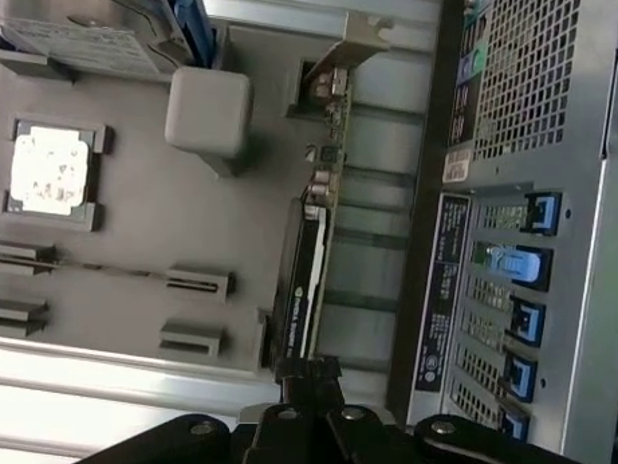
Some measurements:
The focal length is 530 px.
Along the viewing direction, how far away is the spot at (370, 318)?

~0.340 m

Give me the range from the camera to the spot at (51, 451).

~0.330 m

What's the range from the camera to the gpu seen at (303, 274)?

~0.254 m

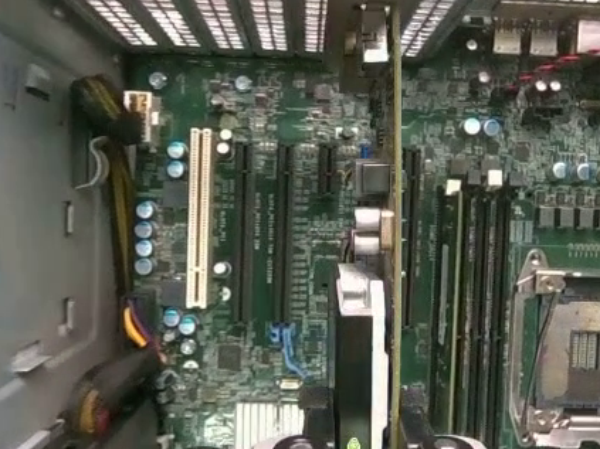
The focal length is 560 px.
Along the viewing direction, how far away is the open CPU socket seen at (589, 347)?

~0.280 m

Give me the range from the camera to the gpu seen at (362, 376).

~0.130 m

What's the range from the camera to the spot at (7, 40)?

~0.177 m

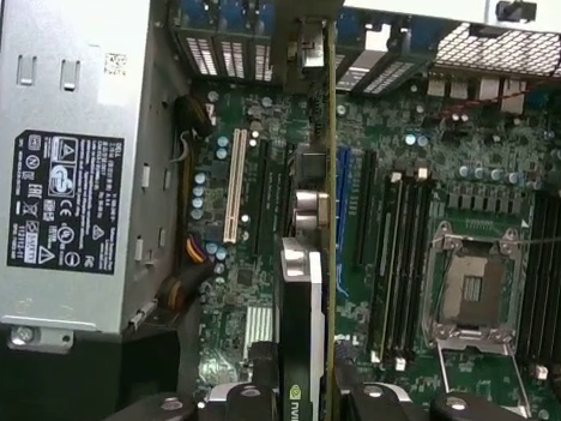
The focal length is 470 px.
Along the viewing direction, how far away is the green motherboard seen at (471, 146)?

~0.379 m

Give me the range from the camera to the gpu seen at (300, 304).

~0.131 m

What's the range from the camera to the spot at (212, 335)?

~0.373 m

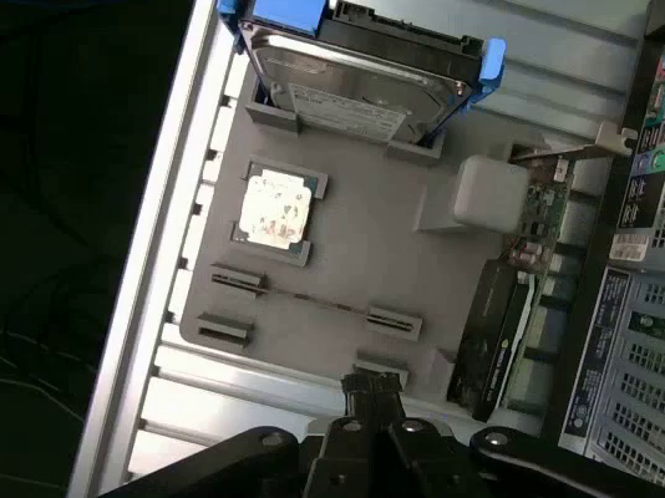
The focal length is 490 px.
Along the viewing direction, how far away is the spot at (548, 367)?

~0.344 m

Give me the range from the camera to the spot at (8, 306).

~1.182 m

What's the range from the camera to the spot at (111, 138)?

~1.161 m

